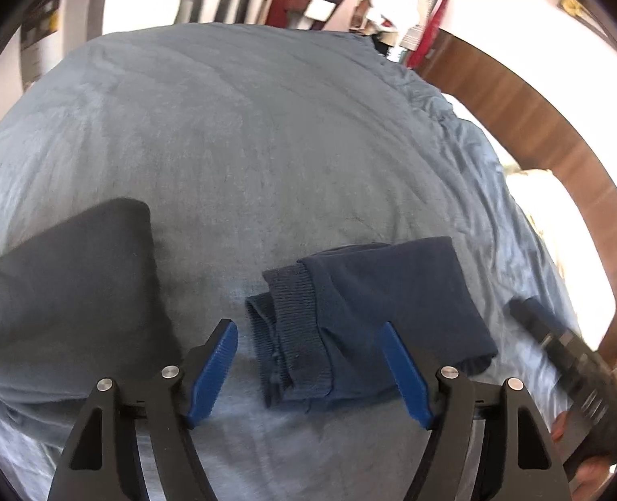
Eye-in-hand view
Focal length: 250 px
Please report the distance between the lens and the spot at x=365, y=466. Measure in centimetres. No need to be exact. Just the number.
15
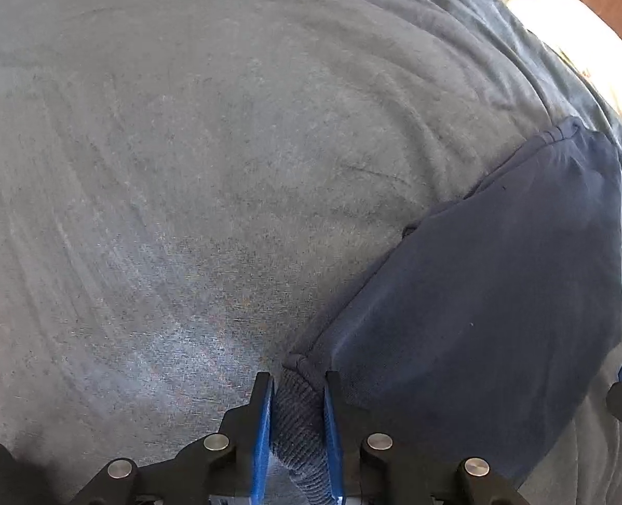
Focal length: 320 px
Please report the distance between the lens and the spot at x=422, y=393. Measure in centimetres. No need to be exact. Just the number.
13
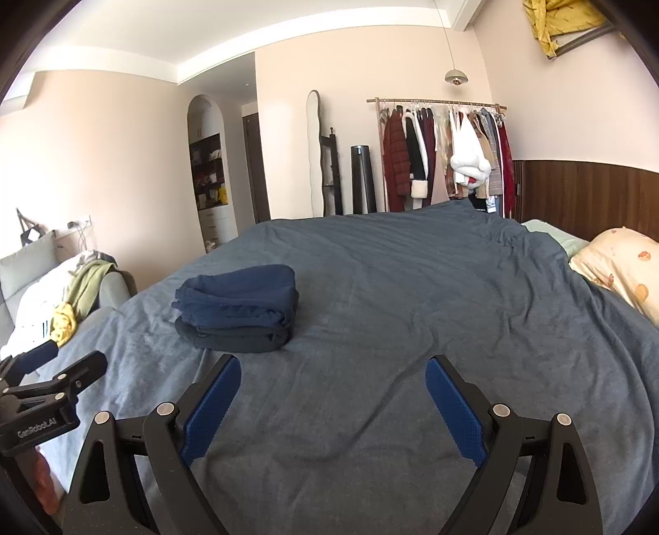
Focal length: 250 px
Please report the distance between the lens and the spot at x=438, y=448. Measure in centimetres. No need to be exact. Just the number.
23
